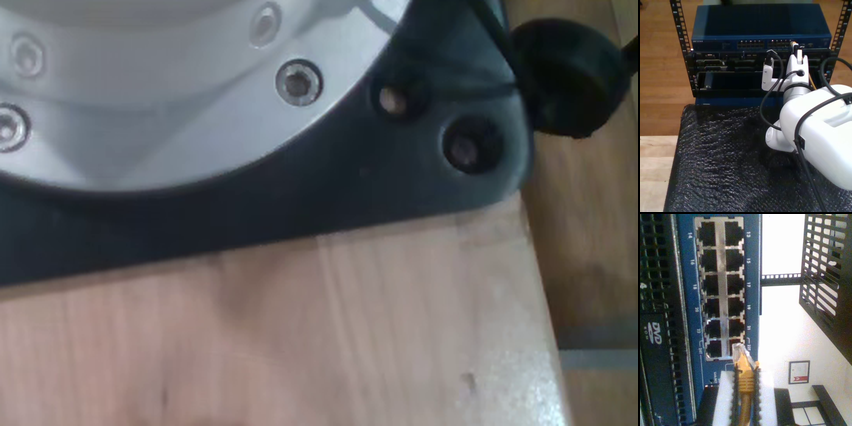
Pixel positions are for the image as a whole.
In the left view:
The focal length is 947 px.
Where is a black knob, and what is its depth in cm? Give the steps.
Pixel: (567, 79)
Opposite edges: (563, 19), (587, 136)
Span in pixels = √((587 − 563)² + (136 − 19)²) = 119 px
Real span ≈ 2.5 cm
Depth = focal length × real span / span in pixels = 947 × 2.5 / 119 = 19.9 cm
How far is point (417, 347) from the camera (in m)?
0.187
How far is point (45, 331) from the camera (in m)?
0.181
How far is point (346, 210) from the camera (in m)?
0.184
